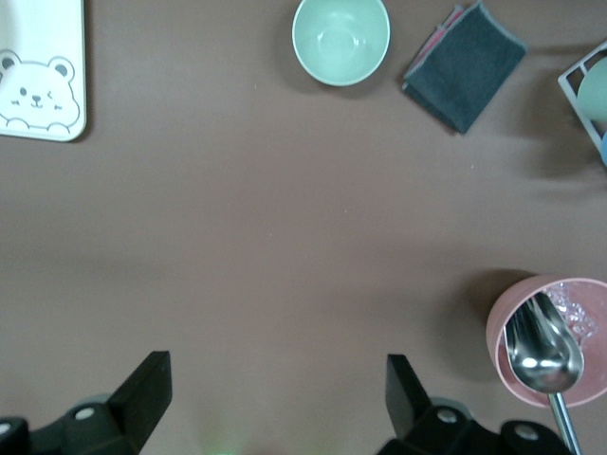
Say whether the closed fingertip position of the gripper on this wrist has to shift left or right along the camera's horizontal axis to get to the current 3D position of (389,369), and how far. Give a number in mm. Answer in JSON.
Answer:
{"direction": "right", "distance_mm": 43}

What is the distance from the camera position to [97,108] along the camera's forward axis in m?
0.51

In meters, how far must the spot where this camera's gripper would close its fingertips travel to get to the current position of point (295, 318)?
0.43

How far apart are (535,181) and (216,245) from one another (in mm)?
488

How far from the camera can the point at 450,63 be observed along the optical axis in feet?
1.61

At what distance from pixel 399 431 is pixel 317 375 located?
514 mm

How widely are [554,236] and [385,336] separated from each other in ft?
1.00

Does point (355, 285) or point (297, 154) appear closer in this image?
point (297, 154)

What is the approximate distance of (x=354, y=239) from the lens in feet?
1.83

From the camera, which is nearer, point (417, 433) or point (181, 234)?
point (417, 433)

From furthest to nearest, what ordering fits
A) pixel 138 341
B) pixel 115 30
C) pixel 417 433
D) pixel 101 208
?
pixel 138 341 > pixel 101 208 > pixel 115 30 > pixel 417 433

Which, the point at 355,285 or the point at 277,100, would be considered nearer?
the point at 277,100

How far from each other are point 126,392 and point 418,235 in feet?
1.64

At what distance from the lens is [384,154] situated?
53.2cm

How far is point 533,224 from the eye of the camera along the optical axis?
0.56 m

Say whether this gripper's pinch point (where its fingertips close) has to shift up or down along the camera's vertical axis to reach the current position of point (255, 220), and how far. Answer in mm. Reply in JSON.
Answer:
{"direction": "up", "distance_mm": 73}

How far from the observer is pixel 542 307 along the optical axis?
0.53 m

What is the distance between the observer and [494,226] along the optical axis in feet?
1.83

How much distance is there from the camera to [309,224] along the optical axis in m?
0.55

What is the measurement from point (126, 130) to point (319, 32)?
0.30m

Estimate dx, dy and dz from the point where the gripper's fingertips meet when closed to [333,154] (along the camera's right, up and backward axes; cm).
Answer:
(5.0, 16.7, -36.7)

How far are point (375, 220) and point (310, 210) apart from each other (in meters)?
0.10

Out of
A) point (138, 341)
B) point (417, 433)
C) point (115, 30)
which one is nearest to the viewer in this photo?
point (417, 433)

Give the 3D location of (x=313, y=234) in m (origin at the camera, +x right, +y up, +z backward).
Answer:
(0.011, -0.008, -0.557)

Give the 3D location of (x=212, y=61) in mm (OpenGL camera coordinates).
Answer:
(-128, 231, -501)

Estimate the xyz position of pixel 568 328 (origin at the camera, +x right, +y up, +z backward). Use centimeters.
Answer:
(38.4, -14.6, -53.1)

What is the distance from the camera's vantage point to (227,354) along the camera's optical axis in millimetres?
598
